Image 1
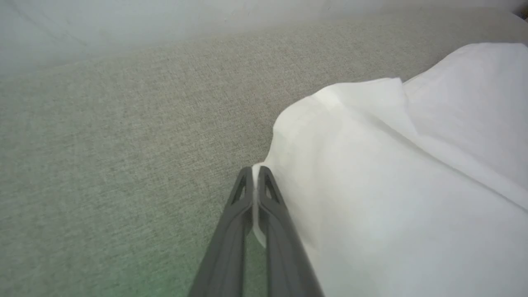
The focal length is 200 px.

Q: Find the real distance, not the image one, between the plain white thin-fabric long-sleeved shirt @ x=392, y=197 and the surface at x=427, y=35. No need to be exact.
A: 0.25 m
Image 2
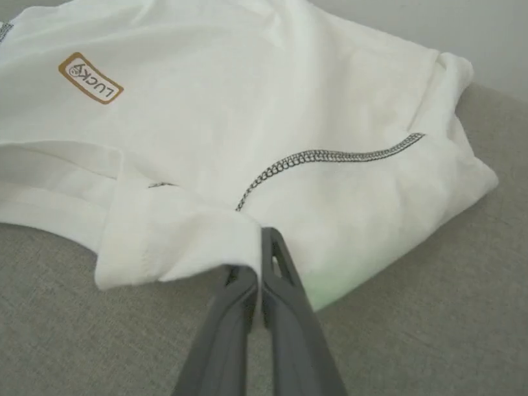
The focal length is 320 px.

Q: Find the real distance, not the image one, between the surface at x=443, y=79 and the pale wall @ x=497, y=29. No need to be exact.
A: 0.20 m
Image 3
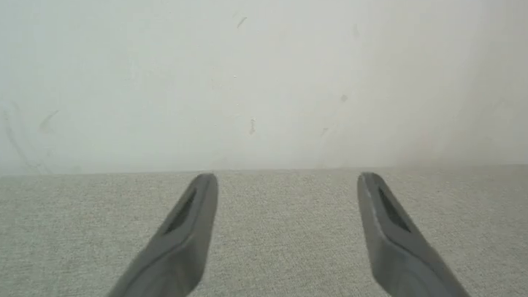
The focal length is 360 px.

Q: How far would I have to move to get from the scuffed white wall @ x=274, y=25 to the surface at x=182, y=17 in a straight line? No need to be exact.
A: 0.10 m
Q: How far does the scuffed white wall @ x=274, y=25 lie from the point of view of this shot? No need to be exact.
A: 0.40 m
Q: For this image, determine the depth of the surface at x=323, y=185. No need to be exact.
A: 0.34 m
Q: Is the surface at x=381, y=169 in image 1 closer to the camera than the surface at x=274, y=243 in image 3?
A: yes
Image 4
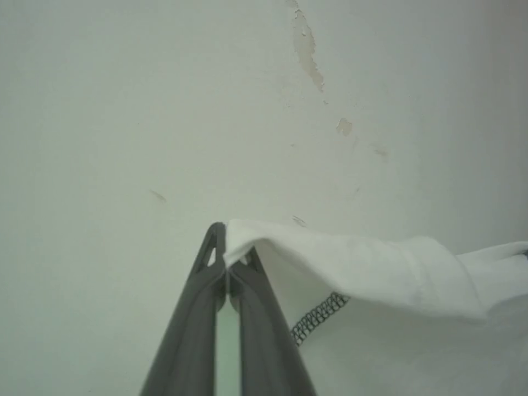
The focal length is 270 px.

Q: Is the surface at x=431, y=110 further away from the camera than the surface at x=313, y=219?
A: yes
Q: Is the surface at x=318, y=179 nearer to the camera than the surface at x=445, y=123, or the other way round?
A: the surface at x=318, y=179
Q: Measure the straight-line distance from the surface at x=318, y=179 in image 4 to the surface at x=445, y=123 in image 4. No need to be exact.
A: 0.15 m
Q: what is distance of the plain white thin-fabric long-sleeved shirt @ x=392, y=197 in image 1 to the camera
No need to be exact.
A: 0.12 m
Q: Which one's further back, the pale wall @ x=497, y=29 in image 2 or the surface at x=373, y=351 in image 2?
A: the pale wall @ x=497, y=29 in image 2
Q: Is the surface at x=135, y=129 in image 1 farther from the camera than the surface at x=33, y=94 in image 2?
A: no
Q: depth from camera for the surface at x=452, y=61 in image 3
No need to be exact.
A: 0.49 m
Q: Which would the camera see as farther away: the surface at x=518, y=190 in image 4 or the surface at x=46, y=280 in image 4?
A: the surface at x=518, y=190 in image 4
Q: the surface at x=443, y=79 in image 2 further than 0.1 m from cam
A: yes
